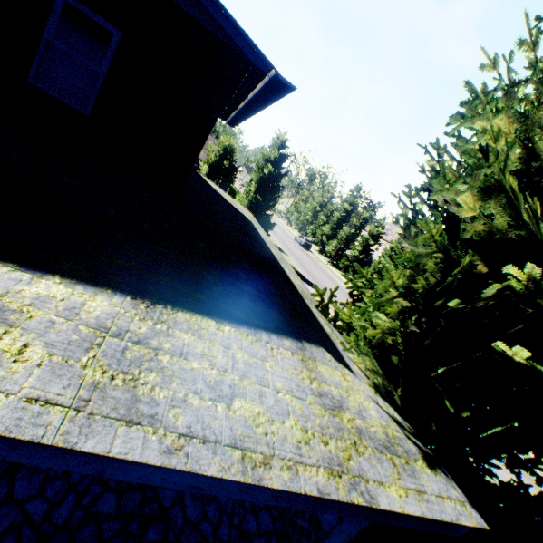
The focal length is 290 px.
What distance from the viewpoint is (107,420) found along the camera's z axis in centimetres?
221

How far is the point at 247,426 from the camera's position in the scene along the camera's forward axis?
2891 mm

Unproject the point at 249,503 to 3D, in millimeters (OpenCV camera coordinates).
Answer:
(-420, 4399, 5596)

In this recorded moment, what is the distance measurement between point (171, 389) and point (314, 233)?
57419mm

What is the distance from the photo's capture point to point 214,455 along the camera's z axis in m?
2.49

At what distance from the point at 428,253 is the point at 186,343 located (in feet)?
13.7

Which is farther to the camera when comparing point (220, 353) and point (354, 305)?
point (354, 305)

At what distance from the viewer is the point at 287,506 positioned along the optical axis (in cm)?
291

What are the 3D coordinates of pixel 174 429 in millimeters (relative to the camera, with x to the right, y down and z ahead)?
(-819, 1327, 2454)

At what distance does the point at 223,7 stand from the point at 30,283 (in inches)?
205

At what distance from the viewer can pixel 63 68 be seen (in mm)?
12512

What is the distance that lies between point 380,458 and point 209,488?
223 cm

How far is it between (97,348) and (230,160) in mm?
32278

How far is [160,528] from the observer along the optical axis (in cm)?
446

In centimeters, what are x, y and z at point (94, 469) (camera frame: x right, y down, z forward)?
(-134, 149, 220)

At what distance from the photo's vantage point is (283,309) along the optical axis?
5.10 meters

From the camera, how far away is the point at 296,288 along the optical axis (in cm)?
817

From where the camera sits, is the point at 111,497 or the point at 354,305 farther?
the point at 354,305

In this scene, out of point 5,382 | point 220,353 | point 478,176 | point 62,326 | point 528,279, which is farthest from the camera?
point 478,176

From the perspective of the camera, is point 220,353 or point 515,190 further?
point 515,190

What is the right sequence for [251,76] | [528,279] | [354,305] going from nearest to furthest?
1. [528,279]
2. [251,76]
3. [354,305]

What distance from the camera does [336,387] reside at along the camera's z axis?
4268mm

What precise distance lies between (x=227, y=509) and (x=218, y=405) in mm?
3788
